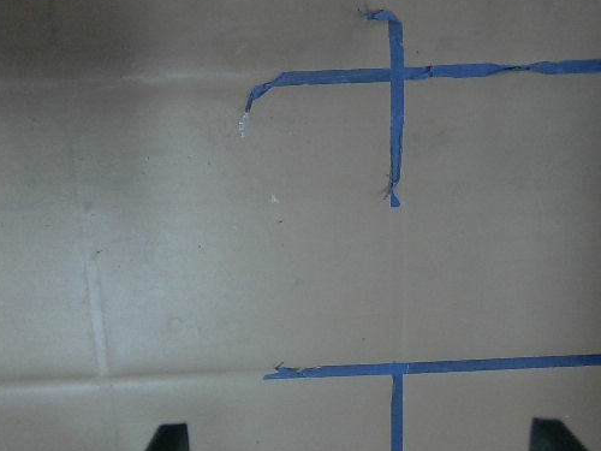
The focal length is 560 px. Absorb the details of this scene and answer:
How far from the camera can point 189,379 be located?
0.48 m

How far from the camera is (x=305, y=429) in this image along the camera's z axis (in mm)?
485

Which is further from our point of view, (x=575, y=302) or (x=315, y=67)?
(x=575, y=302)

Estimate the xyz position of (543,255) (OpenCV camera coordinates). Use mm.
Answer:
(199, 25, 453)

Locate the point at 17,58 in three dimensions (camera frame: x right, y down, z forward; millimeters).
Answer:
(-212, -125, 424)

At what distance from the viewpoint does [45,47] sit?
0.42 metres

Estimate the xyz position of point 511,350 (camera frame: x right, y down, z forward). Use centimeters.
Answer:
(17.9, 10.6, 47.0)

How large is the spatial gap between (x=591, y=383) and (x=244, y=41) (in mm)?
405

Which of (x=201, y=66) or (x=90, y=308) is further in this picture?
(x=90, y=308)

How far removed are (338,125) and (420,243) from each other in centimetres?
11.6

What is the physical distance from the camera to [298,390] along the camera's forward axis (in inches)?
18.81

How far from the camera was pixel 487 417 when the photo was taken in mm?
482

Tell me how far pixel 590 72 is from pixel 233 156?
0.28 meters

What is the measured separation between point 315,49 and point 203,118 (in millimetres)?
100

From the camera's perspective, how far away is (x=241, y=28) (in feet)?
1.38

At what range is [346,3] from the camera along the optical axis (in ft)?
1.36

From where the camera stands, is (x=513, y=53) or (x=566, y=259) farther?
(x=566, y=259)

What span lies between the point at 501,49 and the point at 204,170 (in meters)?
0.24

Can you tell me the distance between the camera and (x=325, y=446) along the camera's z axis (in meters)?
0.49

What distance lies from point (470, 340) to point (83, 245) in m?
0.33

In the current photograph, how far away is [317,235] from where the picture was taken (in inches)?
17.74
